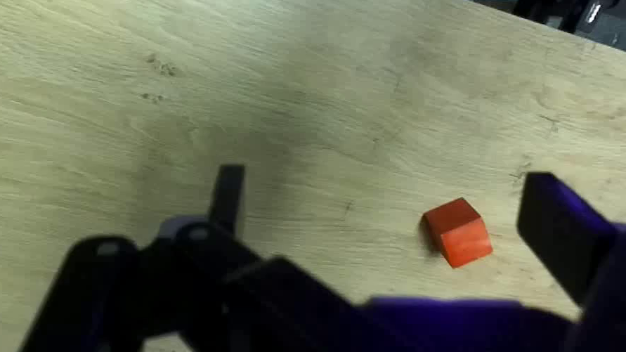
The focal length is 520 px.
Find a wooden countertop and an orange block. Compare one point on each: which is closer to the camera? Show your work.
Wooden countertop: at (48, 83), depth: about 40.8 cm
Orange block: at (458, 232), depth: about 45.9 cm
Compare the depths: 40.8 < 45.9
Answer: wooden countertop
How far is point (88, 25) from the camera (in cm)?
39.7
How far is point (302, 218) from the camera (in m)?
0.47
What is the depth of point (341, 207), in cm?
47.1
